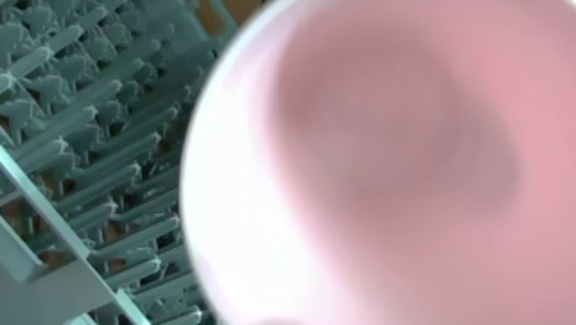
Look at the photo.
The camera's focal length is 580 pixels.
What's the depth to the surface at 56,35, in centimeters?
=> Approx. 50.4 cm.
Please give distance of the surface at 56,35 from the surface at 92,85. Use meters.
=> Approx. 0.054 m.
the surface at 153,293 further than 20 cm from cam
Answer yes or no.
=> Yes.
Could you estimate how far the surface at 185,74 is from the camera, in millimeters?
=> Approx. 668 mm.
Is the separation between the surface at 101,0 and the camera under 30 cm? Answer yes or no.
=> No.
